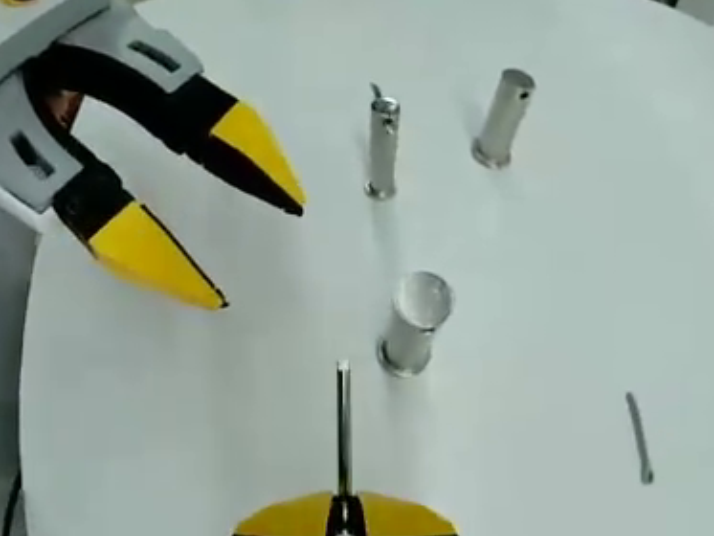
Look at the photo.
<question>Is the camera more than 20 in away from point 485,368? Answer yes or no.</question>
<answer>No.</answer>
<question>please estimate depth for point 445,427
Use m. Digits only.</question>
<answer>0.169</answer>
